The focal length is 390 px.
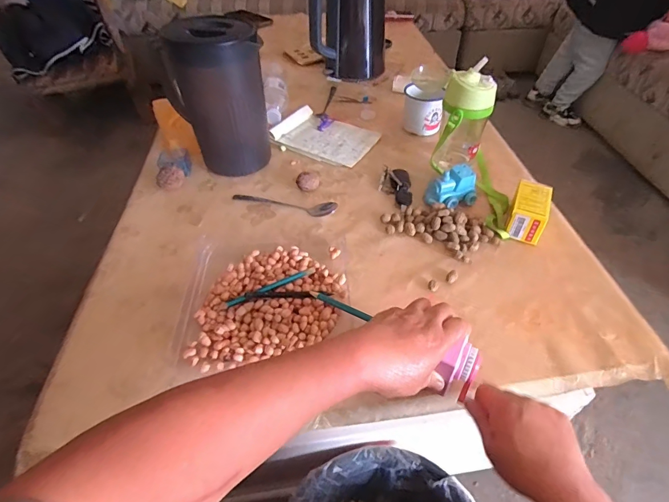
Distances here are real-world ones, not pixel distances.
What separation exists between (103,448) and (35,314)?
1.043 meters

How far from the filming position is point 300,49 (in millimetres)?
1118

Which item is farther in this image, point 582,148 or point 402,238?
point 582,148

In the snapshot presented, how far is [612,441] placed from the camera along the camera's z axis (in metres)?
0.778

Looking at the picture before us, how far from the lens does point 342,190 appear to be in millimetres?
663

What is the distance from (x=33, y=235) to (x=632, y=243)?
6.453 ft

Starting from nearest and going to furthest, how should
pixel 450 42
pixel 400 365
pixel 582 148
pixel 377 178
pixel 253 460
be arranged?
1. pixel 253 460
2. pixel 400 365
3. pixel 377 178
4. pixel 582 148
5. pixel 450 42

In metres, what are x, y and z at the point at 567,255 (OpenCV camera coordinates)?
(0.342, 0.006, 0.539)

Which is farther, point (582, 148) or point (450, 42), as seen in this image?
point (450, 42)

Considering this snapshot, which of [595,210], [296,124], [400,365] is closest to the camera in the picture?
[400,365]

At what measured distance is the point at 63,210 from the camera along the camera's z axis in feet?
4.511

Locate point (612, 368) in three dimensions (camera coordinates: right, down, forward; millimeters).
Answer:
(317, 134, 414)

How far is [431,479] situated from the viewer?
50.2 centimetres

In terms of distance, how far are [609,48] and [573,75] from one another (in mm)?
161

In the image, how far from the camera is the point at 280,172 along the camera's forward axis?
702 mm

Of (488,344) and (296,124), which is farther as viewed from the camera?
(296,124)

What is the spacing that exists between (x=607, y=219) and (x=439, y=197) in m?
1.036

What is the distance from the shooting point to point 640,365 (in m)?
0.416

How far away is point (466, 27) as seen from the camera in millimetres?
1825

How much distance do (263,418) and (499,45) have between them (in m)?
2.165

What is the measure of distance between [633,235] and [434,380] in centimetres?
124.8

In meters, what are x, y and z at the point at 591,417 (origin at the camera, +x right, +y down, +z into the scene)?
(0.577, 0.372, 0.817)

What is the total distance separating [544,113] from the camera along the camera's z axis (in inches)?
68.04
